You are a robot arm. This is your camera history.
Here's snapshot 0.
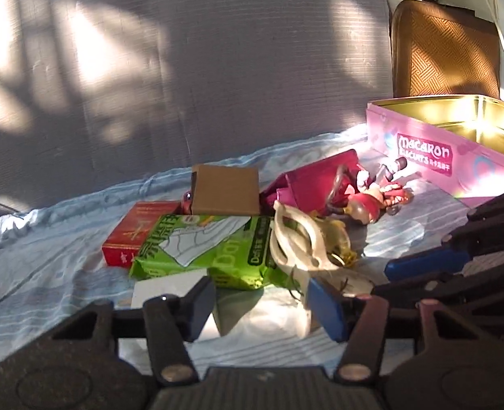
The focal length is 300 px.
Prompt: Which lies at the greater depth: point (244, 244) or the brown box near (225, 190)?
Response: the brown box near (225, 190)

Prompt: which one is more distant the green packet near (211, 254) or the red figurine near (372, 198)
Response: the red figurine

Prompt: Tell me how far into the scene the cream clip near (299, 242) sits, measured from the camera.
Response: 195 mm

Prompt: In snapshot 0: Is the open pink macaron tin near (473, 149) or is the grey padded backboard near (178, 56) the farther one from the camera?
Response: the grey padded backboard

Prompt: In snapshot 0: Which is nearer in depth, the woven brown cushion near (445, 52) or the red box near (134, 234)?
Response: the red box

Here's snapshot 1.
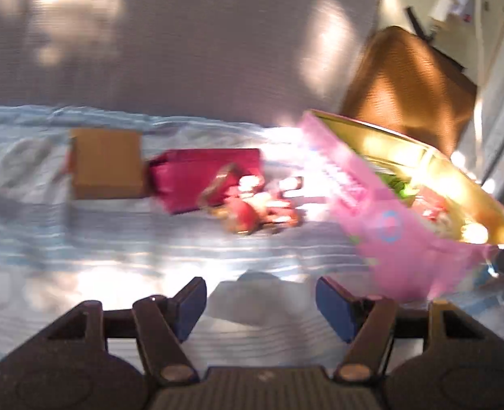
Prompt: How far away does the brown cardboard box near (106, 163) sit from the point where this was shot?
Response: 240 mm

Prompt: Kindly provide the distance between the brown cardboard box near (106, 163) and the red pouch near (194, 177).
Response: 81 mm

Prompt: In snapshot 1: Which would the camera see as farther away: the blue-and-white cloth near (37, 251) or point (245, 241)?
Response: point (245, 241)

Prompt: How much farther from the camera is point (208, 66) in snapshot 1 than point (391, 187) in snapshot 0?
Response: 105 mm

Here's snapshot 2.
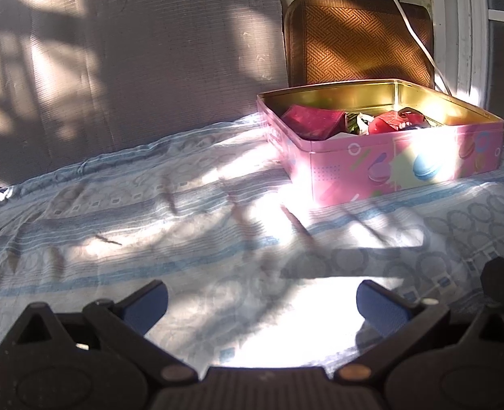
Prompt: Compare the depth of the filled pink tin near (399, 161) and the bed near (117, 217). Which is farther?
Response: the bed

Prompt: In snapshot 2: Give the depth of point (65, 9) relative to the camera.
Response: 366 mm

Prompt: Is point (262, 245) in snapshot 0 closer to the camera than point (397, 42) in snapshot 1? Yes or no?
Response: yes

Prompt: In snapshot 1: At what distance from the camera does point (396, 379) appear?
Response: 52 mm

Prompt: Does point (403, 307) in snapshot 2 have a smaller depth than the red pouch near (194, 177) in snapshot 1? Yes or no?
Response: yes

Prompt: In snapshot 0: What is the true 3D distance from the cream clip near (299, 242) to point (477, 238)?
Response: 117 mm

